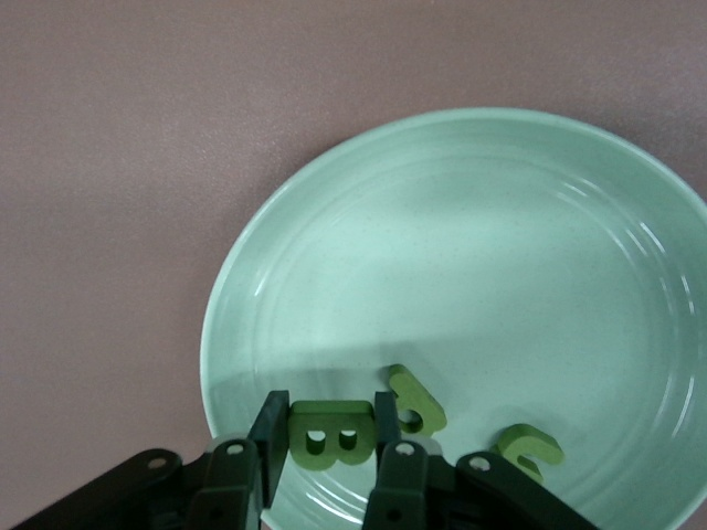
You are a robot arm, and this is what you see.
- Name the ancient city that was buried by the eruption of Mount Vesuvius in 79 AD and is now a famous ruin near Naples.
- Pompeii
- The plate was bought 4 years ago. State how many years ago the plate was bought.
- The plate was bought 4 years ago.
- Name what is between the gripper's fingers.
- a green letter B
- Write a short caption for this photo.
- A black robot gripper holds a green letter over a pale green plate with more green pieces on it.
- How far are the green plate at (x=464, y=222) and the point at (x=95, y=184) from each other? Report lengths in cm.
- 15.0 centimeters
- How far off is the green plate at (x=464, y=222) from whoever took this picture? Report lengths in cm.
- 16.5 centimeters
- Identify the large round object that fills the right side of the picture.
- a pale green plate
